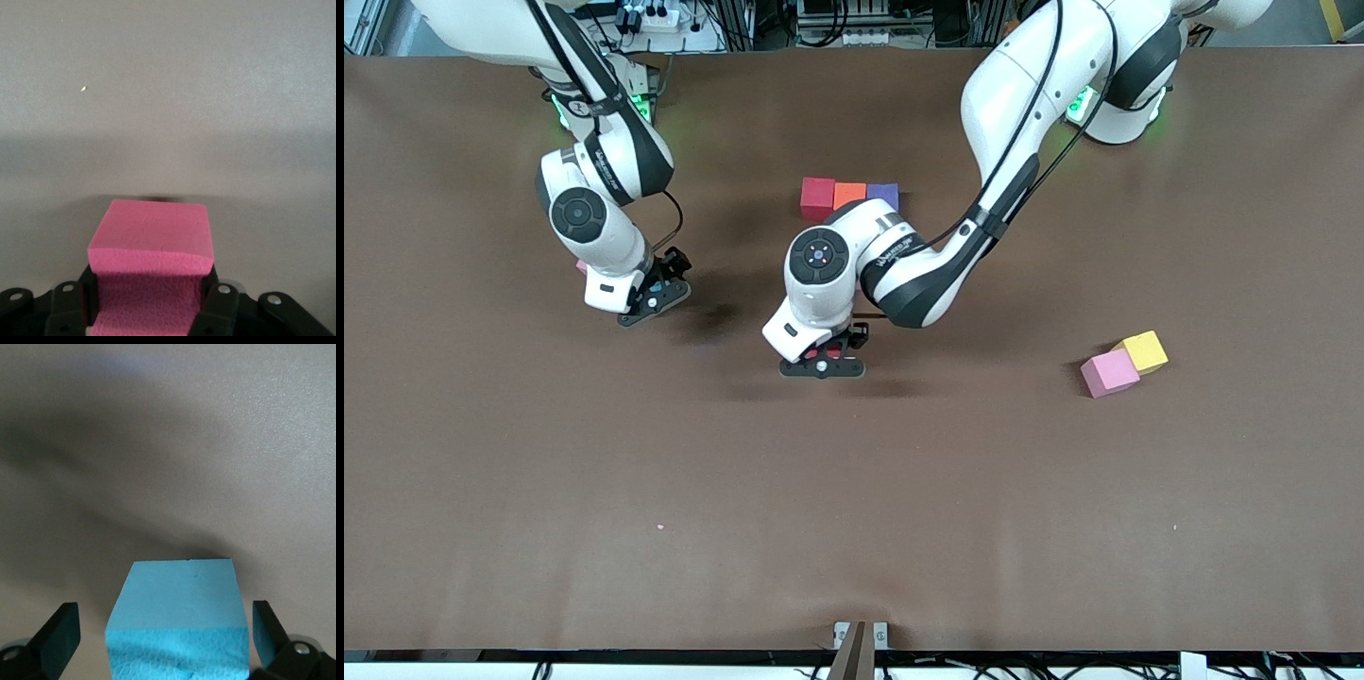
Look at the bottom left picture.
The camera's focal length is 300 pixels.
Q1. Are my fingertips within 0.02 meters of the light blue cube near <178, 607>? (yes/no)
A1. No.

